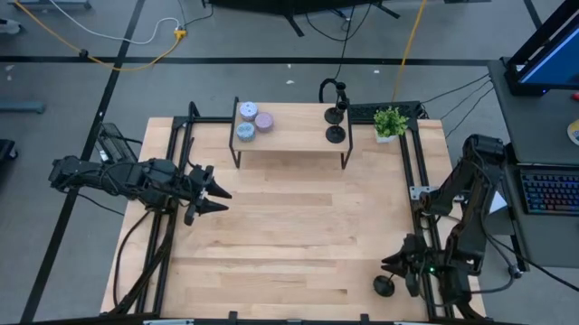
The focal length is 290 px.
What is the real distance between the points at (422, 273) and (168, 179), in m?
0.693
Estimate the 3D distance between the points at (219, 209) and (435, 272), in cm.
58.9
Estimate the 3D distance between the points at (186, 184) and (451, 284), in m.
0.685
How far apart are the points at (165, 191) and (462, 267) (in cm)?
76.7
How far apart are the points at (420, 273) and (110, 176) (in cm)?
84.7
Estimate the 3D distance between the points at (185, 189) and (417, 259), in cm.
61.5
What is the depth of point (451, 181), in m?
0.816
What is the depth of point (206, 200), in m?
0.761
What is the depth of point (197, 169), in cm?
74.3
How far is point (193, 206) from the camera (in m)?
0.727
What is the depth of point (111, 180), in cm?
76.0
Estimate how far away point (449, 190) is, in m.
0.842
